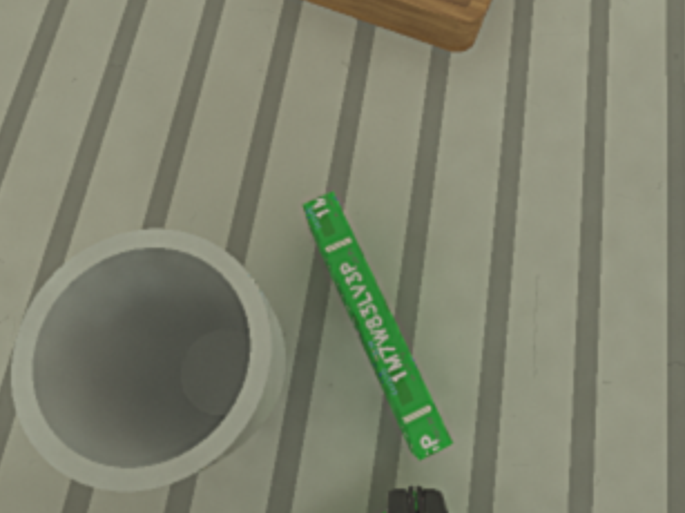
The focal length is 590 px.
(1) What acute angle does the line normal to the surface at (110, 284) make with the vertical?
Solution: 89 degrees
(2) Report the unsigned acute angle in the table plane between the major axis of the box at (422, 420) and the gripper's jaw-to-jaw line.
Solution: 64 degrees
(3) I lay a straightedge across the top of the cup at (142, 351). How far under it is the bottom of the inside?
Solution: 72 mm
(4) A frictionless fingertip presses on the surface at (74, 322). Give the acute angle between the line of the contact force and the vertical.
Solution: 89 degrees
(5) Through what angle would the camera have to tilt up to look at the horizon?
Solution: 76 degrees
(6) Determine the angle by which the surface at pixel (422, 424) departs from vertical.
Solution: 90 degrees
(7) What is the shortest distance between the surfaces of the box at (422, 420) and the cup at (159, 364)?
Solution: 20 mm
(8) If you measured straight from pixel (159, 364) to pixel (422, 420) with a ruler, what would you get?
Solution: 80 mm
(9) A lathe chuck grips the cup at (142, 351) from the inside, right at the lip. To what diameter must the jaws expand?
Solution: 44 mm
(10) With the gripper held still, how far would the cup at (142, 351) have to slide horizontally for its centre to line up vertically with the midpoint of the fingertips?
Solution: 65 mm
